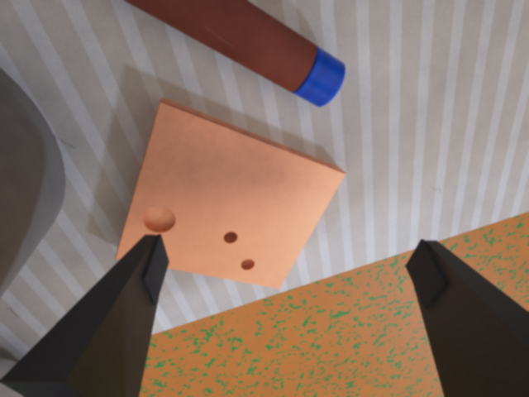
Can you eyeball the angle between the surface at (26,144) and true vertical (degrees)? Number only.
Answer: 2
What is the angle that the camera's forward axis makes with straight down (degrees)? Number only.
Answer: 30
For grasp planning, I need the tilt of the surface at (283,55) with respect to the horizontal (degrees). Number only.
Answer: 3
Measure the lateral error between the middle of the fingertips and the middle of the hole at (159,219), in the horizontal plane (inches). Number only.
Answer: 2
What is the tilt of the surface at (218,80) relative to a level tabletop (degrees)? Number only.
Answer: 0
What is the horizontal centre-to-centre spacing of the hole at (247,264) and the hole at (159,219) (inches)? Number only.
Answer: 2
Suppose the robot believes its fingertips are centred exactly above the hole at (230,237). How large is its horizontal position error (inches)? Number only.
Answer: 1
